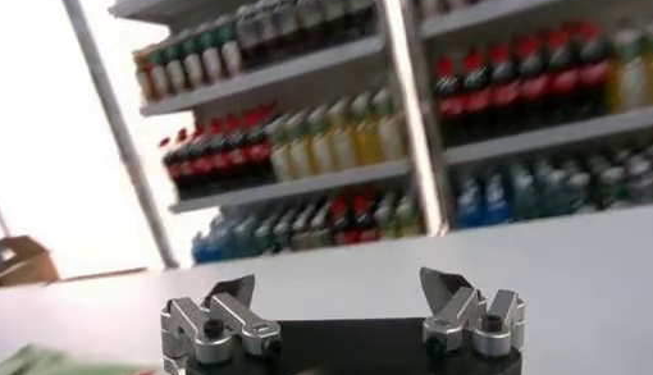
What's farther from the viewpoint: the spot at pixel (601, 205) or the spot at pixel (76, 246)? the spot at pixel (76, 246)
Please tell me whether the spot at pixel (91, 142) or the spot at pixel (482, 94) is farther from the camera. the spot at pixel (91, 142)
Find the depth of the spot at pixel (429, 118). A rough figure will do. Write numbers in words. one hundred thirteen centimetres
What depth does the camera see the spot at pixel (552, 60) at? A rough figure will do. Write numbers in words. one hundred eight centimetres
